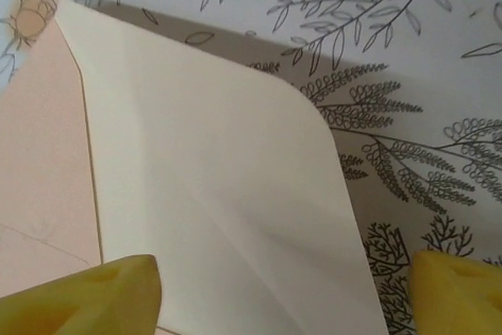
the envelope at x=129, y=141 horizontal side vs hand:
Left.
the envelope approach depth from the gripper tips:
5 cm.
